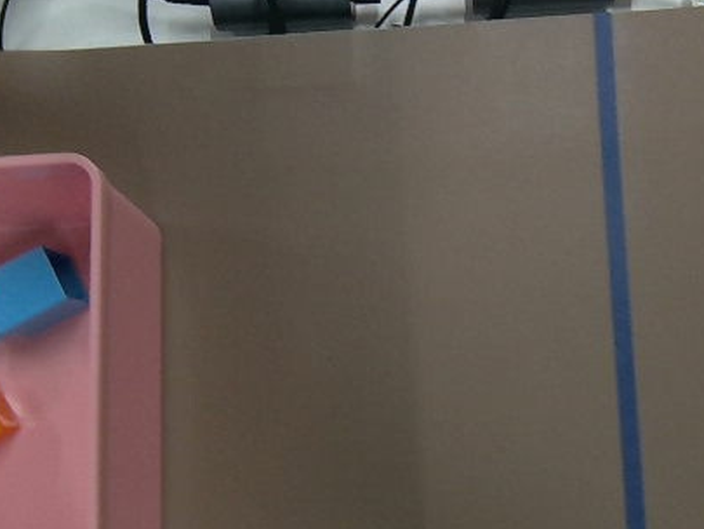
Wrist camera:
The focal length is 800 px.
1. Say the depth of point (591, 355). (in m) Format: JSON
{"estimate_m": 0.41}
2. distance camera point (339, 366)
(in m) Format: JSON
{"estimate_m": 0.43}
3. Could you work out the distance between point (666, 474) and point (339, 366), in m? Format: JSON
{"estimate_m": 0.18}
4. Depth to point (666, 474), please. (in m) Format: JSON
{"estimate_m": 0.40}
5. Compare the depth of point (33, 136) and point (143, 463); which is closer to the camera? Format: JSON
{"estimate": "point (143, 463)"}
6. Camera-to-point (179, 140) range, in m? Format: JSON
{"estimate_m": 0.46}
